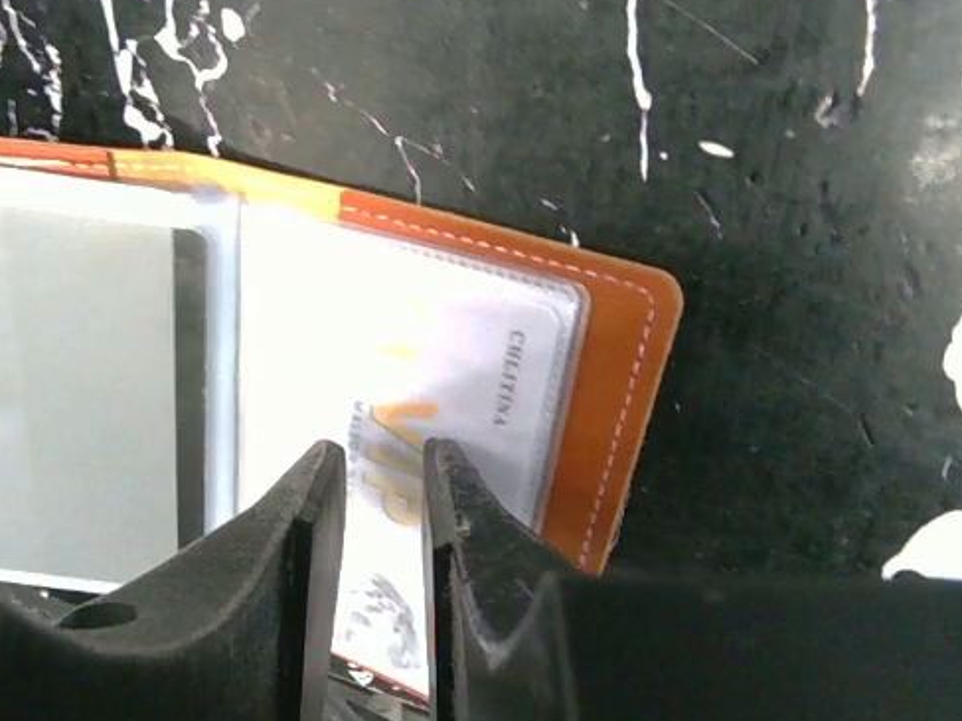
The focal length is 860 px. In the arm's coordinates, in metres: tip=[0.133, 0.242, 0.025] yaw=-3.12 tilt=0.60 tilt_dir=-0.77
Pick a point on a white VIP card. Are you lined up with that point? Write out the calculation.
White VIP card: at (407, 340)
Spot straight below the gripper: (398, 439)
Offset right in the picture ~ 0.001 m
Offset up in the picture ~ 0.020 m
Picture right, in the arm's axes = (cos(yaw), sin(yaw)) = (cos(-3.12), sin(-3.12)) = (-1.000, -0.022)
Picture up, in the arm's axes = (-sin(yaw), cos(yaw)) = (0.022, -1.000)
Move = offset right * picture right + offset up * picture up = 0.001 * (-1.000, -0.022) + 0.020 * (0.022, -1.000) = (-0.001, -0.020) m
New position = tip + move = (0.133, 0.242) + (-0.001, -0.020) = (0.132, 0.222) m
Distance to move = sqrt((-0.001)**2 + (-0.020)**2) = 0.02002 m
Lined up (within 0.02 m)? 0.02002 >= 0.02, so no
